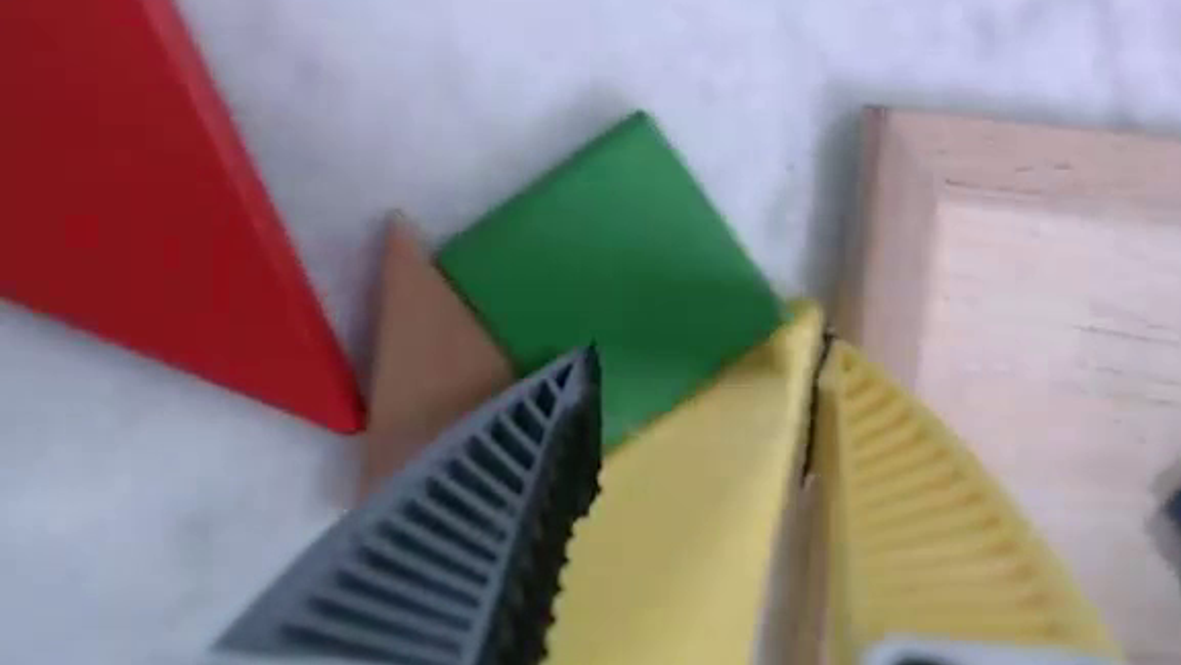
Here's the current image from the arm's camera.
How much distance separates the camera from the green square? Use mm. Digits only. 124
Check whether the width of the green square is under 61 millimetres. Return a boolean. true
Could you estimate how far the red triangle is from the camera? Use mm. Digits only. 113
